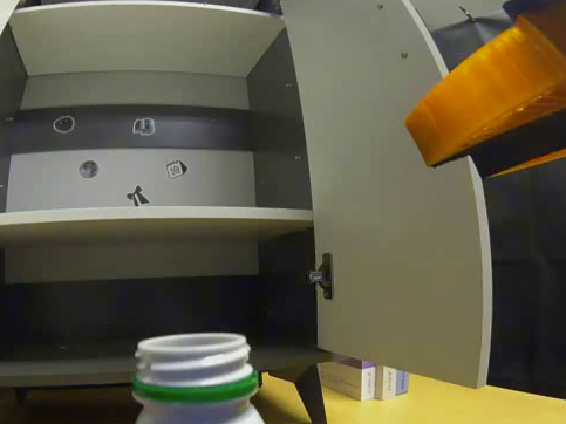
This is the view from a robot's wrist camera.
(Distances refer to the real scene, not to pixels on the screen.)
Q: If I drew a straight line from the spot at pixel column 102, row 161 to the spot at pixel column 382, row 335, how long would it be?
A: 0.614 meters
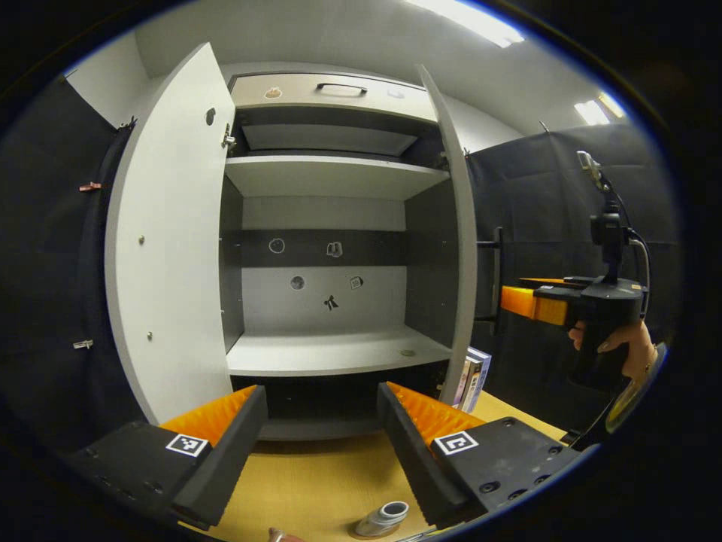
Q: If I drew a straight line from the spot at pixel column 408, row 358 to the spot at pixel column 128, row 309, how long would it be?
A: 0.490 meters
